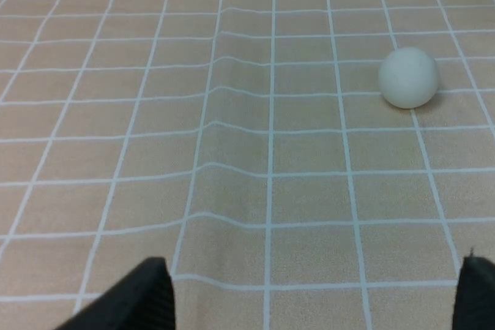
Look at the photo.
From the image, the width of the ball near 408,73 is estimated at 4cm.
